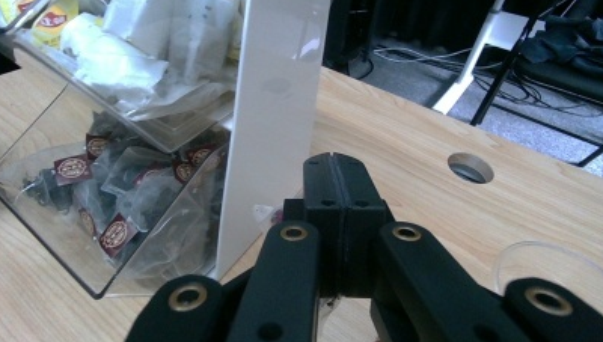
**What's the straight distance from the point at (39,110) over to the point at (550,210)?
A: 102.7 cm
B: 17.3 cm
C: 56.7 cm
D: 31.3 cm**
C: 56.7 cm

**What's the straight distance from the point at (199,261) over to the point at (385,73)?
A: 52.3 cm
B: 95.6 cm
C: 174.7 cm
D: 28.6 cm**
C: 174.7 cm

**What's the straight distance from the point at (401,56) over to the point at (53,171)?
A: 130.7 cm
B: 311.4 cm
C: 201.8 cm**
C: 201.8 cm

